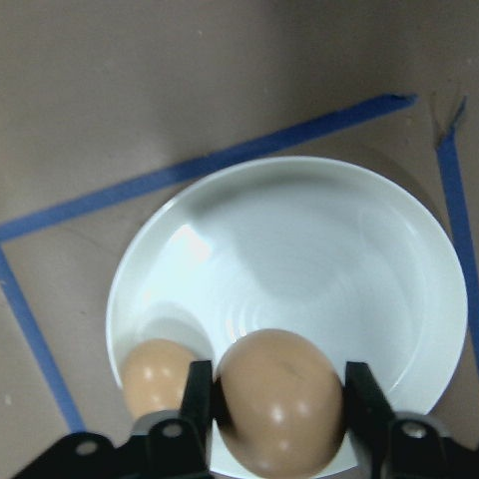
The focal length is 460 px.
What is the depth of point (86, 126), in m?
0.226
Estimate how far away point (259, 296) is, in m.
0.245
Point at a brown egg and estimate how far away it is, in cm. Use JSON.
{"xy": [279, 402], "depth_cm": 13.3}
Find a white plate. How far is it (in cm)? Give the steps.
Location: (340, 250)
Edges: (120, 262), (465, 294)
Apparent size = √((465 - 120)² + (294 - 262)²) = 346 px
Actual size ≈ 17.2 cm
Depth = focal length · actual size / apparent size = 460 · 17.2 / 346 = 22.9 cm
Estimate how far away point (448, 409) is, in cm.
27.1
